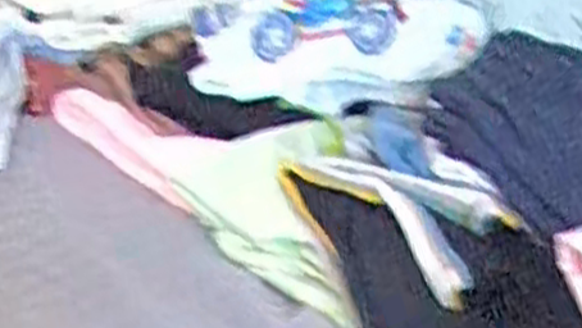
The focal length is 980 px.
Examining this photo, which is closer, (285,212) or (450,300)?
(450,300)

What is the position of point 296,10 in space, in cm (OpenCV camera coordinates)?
(0.5, -12.6, 81.1)

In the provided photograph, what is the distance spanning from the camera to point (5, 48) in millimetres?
975

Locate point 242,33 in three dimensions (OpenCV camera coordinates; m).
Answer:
(-0.041, -0.111, 0.840)

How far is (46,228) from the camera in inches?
28.09

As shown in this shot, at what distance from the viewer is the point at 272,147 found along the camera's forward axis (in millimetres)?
774

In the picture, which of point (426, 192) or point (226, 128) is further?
point (226, 128)

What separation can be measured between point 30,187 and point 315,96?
237 mm

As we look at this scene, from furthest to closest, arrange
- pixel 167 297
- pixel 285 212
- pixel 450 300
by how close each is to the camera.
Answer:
pixel 285 212 > pixel 167 297 > pixel 450 300

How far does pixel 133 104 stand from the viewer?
82.8cm

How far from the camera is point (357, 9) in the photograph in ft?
2.647

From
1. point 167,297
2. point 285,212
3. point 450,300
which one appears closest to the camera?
point 450,300

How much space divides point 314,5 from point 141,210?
0.743 ft

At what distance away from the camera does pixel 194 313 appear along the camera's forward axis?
2.078 feet

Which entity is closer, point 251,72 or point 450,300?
point 450,300

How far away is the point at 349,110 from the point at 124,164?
0.190 m

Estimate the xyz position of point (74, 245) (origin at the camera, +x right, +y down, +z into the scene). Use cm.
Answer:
(-15.1, 5.7, 69.1)

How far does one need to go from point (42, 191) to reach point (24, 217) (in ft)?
0.143

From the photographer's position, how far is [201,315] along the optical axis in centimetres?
63.2

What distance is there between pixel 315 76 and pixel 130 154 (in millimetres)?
165

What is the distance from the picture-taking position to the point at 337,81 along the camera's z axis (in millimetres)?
807

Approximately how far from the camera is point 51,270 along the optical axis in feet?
2.174

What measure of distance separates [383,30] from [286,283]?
0.280 m
